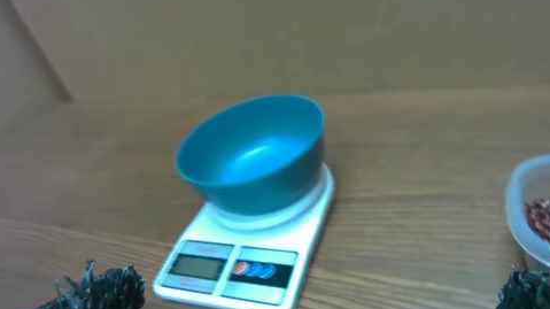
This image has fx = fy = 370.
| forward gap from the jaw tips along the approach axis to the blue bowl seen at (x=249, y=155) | 36cm |
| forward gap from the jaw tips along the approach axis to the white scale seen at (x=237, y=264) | 22cm |
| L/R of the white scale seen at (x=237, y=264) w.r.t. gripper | left |
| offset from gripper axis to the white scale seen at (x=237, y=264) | 9cm to the left, 19cm down |
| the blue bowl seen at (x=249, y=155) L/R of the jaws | left |
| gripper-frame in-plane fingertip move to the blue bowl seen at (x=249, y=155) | 10cm to the left, 13cm down |
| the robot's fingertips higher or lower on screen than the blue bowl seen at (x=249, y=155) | lower |
